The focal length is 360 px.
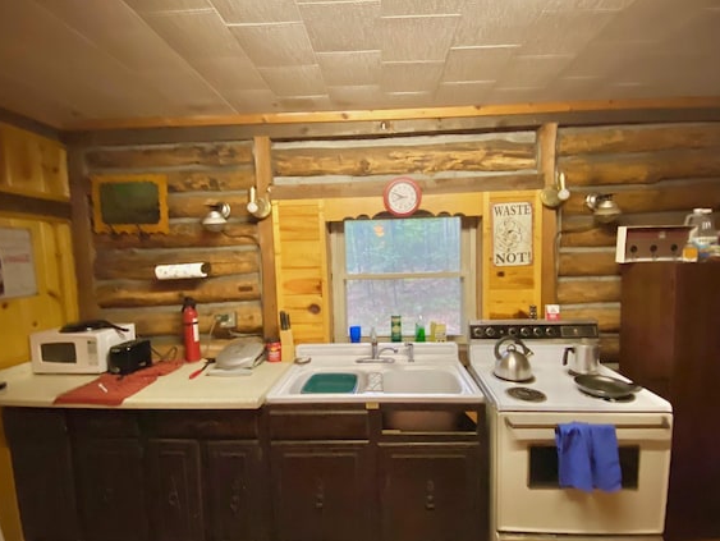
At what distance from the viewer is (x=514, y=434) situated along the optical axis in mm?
1612

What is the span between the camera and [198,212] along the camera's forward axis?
252cm

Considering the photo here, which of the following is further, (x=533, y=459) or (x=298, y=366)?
(x=298, y=366)

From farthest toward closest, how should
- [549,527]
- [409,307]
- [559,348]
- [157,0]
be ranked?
[409,307] → [559,348] → [549,527] → [157,0]

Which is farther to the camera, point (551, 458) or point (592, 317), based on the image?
point (592, 317)

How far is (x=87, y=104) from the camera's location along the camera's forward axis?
85.2 inches

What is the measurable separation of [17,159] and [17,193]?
20cm

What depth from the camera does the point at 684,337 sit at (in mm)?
1851

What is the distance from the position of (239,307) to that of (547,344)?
6.68ft

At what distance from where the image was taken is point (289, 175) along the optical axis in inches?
98.1

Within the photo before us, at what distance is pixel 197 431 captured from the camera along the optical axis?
1.86 meters

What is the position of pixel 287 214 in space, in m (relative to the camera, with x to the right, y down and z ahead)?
(-0.48, -0.37, 2.46)

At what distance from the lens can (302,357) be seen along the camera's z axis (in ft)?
7.75

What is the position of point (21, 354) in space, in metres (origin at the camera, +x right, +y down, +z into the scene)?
(-1.97, 0.50, 2.18)

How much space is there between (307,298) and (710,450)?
2.46 meters

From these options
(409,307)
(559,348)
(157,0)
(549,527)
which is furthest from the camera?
(409,307)

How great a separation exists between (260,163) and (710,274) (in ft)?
8.75

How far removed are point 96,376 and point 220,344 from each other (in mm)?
695

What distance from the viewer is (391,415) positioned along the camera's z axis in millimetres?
1877

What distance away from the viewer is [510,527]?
1.65 meters

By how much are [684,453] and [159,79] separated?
3.37 meters

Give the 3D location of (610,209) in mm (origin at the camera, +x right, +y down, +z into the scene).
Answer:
(1529, -372, 2178)

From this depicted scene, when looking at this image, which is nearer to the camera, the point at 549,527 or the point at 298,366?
the point at 549,527
